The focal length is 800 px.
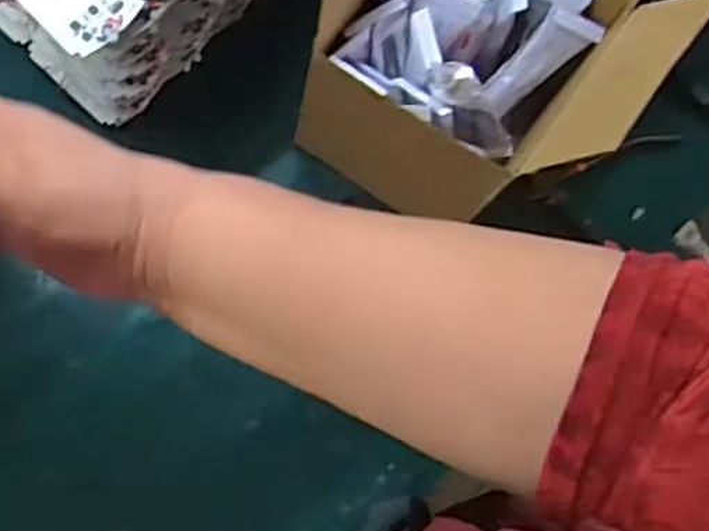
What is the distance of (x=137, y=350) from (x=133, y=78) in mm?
182

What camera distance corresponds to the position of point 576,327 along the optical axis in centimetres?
27.9

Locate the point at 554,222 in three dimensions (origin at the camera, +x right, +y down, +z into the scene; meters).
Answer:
(0.136, -0.029, 0.613)

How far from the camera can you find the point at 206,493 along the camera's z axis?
0.523m

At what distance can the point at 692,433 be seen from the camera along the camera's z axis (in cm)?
25.3

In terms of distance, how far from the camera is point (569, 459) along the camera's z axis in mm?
289

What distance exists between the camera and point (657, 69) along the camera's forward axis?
449 millimetres

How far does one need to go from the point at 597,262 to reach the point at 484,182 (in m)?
0.198

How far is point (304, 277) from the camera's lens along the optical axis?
0.297 meters

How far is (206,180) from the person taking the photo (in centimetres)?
29.8

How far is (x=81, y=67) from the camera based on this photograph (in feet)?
1.765

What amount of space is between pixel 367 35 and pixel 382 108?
0.052 meters

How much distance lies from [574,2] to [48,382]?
41.2 centimetres

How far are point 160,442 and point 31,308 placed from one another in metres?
0.130

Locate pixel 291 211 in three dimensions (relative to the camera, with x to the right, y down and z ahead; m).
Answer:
(-0.025, -0.020, 0.298)

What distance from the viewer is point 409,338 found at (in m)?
0.294

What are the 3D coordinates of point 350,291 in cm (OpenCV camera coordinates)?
(-0.4, 1.0, 29.5)
